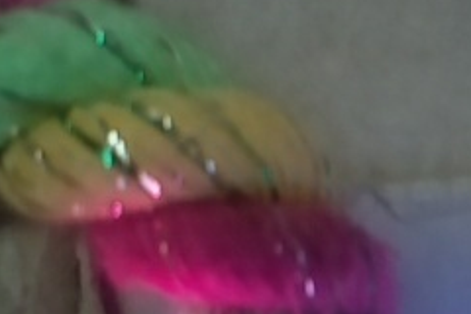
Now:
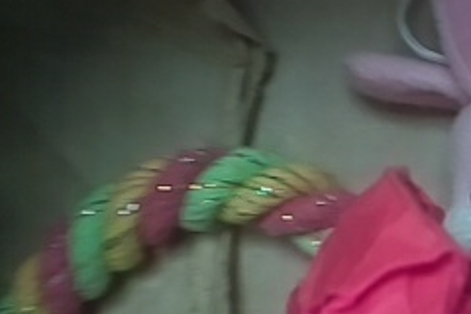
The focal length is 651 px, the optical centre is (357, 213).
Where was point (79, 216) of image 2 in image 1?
out of view
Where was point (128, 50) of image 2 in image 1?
out of view
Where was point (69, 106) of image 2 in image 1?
out of view
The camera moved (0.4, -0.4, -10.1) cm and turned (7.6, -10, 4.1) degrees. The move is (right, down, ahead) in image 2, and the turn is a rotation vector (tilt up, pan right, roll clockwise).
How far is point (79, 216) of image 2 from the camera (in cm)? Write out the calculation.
Match in image 1: out of view, so can't triangulate
Depth: about 14.6 cm
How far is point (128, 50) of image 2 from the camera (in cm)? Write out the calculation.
Match in image 1: out of view, so can't triangulate
Depth: about 16.3 cm
